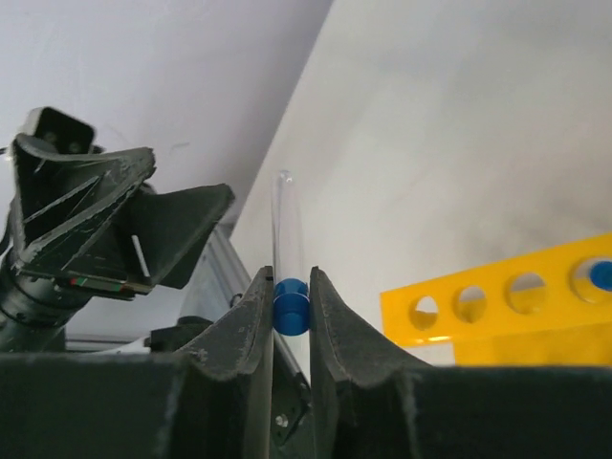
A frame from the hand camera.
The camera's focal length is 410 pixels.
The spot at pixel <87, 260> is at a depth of twenty-two centimetres.
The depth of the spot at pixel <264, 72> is sixty-seven centimetres.
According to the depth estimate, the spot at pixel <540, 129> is thirty-one centimetres from the camera.
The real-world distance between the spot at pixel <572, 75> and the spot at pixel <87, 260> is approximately thirty-four centimetres.
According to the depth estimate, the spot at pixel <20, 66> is fifty-three centimetres from the camera.
